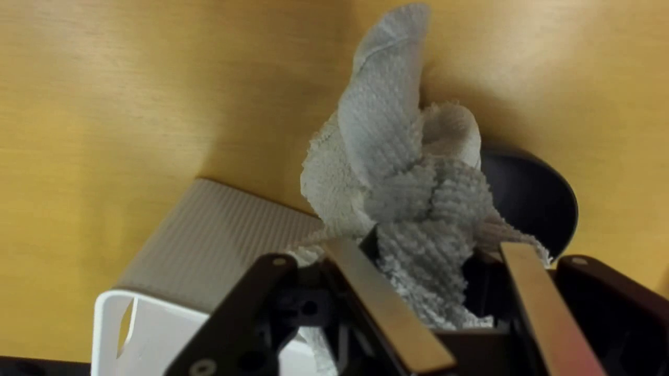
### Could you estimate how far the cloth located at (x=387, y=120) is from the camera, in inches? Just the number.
5.7

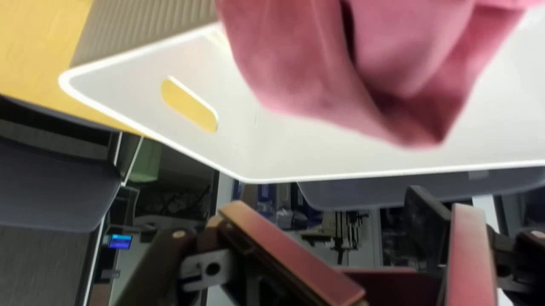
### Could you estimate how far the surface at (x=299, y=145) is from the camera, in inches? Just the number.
17.4

